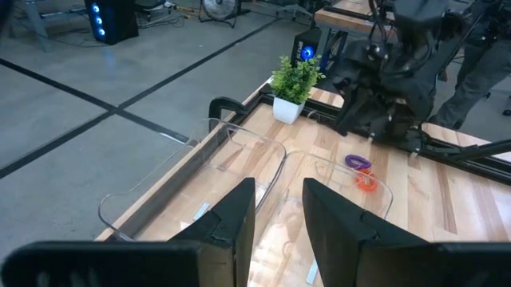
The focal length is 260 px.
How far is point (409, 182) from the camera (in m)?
0.56
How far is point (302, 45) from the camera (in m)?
2.44
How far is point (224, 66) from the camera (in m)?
2.98
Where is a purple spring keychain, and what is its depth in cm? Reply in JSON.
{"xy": [357, 163], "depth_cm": 58.4}
